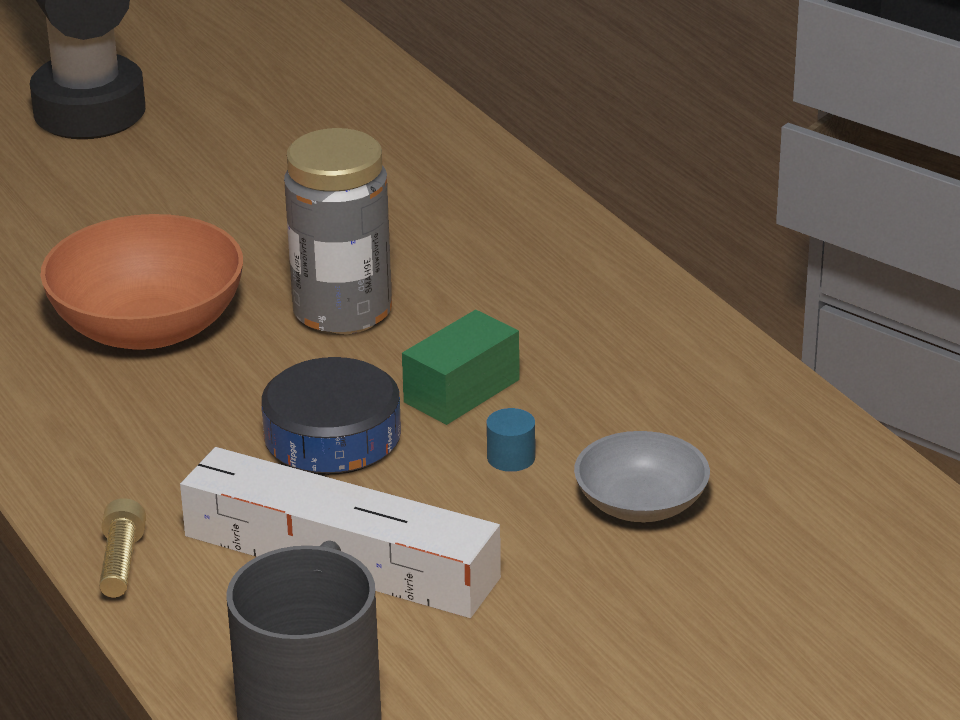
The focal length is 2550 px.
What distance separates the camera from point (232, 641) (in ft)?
4.292

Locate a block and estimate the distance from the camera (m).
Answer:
[460, 366], 1.575 m

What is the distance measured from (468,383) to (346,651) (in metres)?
0.331

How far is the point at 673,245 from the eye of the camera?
11.083 ft

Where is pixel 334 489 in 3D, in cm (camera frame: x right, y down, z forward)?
(-8.4, 7.5, 146.8)

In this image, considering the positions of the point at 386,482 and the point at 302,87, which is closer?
the point at 386,482

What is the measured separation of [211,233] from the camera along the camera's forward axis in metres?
1.709

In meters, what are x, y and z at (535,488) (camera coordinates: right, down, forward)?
(0.033, 0.077, 1.533)

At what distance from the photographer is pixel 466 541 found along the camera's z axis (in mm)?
1425

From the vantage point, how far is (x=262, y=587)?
1340mm

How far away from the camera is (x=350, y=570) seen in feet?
4.372

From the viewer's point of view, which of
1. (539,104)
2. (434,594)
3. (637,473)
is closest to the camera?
(434,594)

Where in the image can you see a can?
[331,415]

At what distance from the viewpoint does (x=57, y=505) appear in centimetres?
152.6

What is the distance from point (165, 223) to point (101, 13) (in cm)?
22.3

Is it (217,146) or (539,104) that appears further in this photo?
(539,104)

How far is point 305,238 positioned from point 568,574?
0.313 m

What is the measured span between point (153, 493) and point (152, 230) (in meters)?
0.255

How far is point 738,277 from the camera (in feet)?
10.854
